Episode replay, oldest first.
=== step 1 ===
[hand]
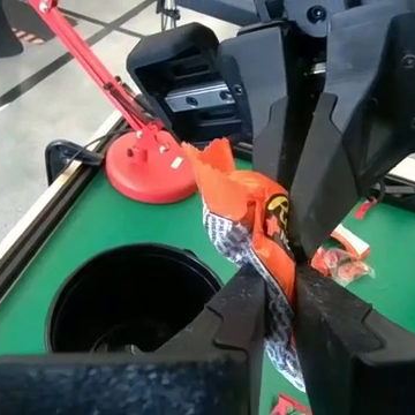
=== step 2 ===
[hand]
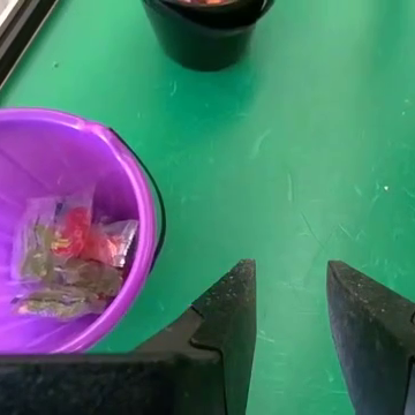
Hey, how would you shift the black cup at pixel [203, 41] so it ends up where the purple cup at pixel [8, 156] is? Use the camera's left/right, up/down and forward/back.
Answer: Left: 13.0 cm, down: 12.2 cm, back: 8.3 cm
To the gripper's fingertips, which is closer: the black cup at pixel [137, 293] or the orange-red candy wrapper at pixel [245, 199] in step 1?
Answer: The orange-red candy wrapper
